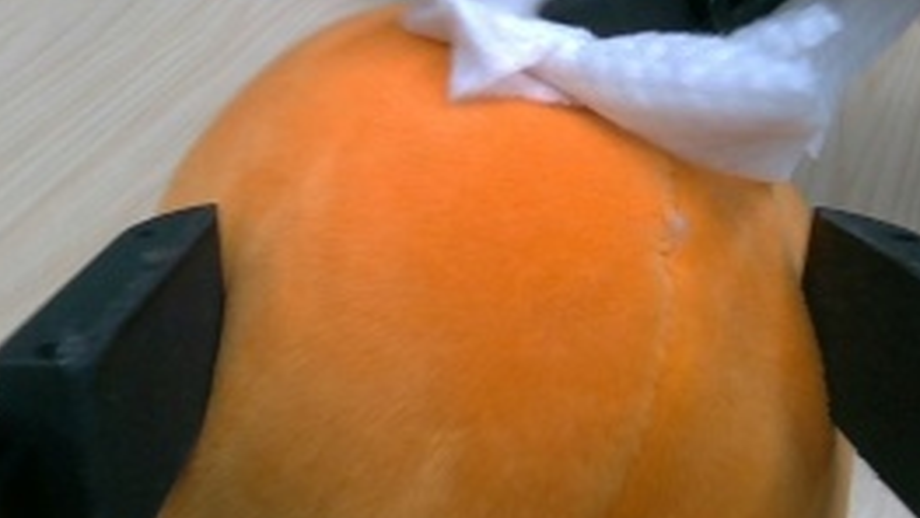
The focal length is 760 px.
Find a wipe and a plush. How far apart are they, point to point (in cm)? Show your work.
Wipe: at (729, 99), depth ≈ 9.6 cm
Plush: at (519, 435), depth ≈ 8.6 cm
Gap in the image plane ≈ 4.8 cm
Depth gap = 9.6 − 8.6 = 1.0 cm
Total distance = √(gap in the image plane² + depth gap²) = √(4.8² + 1.0²) = 4.9 cm
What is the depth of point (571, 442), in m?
0.086
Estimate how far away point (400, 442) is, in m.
0.080
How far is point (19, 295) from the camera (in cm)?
21.3
